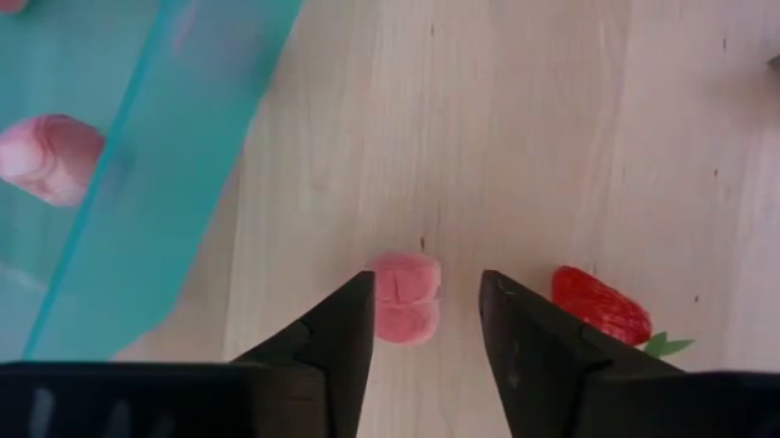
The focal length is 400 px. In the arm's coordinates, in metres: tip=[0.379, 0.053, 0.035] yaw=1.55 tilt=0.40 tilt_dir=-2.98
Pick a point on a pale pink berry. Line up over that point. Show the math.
Pale pink berry: at (406, 298)
Spot straight below the gripper: (429, 283)
Offset right in the image ≈ -0.007 m
Offset up in the image ≈ -0.005 m
Image right, in the arm's axes = (cos(yaw), sin(yaw)) = (cos(1.55), sin(1.55)) = (0.021, 1.000)
Image up, in the arm's axes = (-sin(yaw), cos(yaw)) = (-1.000, 0.021)
Move = offset right × image right + offset up × image up = -0.007 × (0.021, 1.000) + (-0.005) × (-1.000, 0.021) = (0.005, -0.007) m
Goal = tip + move = (0.379, 0.053) + (0.005, -0.007) = (0.384, 0.046) m
Distance to move = √(0.005² + (-0.007)²) = 0.009 m
Lined up to begin with (within 0.02 m)? 0.009 < 0.02, so yes
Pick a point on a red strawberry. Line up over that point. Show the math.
Red strawberry: at (600, 305)
Spot straight below the gripper: (429, 283)
Offset right in the image ≈ 0.055 m
Offset up in the image ≈ -0.007 m
Image right, in the arm's axes = (cos(yaw), sin(yaw)) = (cos(1.55), sin(1.55)) = (0.021, 1.000)
Image up, in the arm's axes = (-sin(yaw), cos(yaw)) = (-1.000, 0.021)
Move = offset right × image right + offset up × image up = 0.055 × (0.021, 1.000) + (-0.007) × (-1.000, 0.021) = (0.008, 0.055) m
Goal = tip + move = (0.379, 0.053) + (0.008, 0.055) = (0.387, 0.108) m
Distance to move = √(0.008² + 0.055²) = 0.056 m
Lined up to begin with (within 0.02 m)? 0.056 ≥ 0.02, so no
